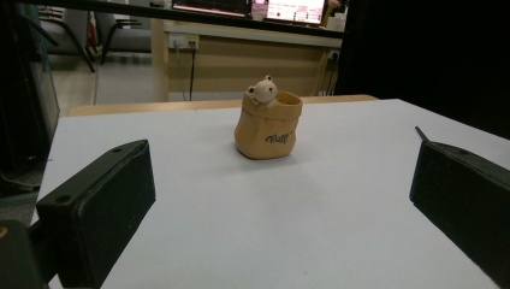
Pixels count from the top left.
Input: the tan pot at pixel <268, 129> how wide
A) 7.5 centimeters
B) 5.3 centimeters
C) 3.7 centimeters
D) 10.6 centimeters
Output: A) 7.5 centimeters
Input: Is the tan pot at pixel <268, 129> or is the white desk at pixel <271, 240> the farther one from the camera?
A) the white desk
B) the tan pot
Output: B) the tan pot
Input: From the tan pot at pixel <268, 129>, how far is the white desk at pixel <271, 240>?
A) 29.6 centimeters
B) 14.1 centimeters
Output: B) 14.1 centimeters
